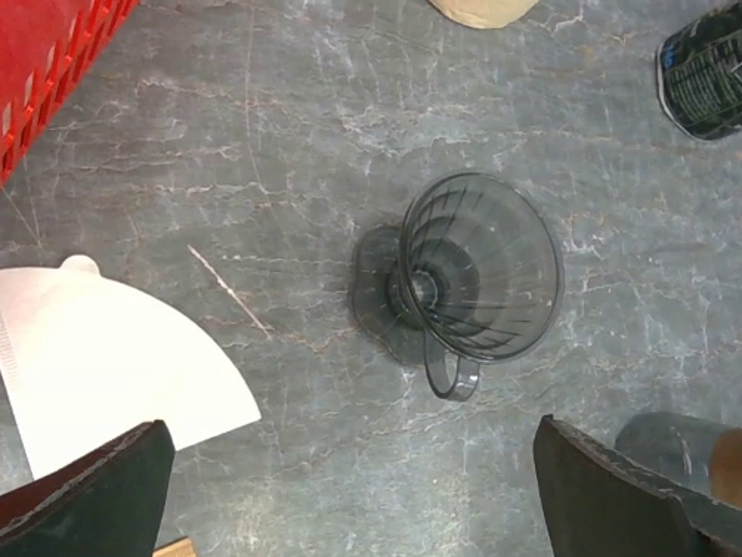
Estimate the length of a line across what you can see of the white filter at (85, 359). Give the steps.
True size ≈ 9.8 cm
Edges: (4, 385), (196, 325)
Apparent size = sqrt((196 - 4)^2 + (385 - 325)^2) = 201 px
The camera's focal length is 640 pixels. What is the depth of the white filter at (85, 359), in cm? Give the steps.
Distance from the camera = focal length * true size / apparent size = 640 * 9.8 / 201 = 31.2 cm
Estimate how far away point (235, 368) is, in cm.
36.0
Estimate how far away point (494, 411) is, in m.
0.434
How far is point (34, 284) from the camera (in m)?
0.320
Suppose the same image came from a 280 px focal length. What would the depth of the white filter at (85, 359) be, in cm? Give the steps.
Distance from the camera = focal length * true size / apparent size = 280 * 9.8 / 201 = 13.7 cm
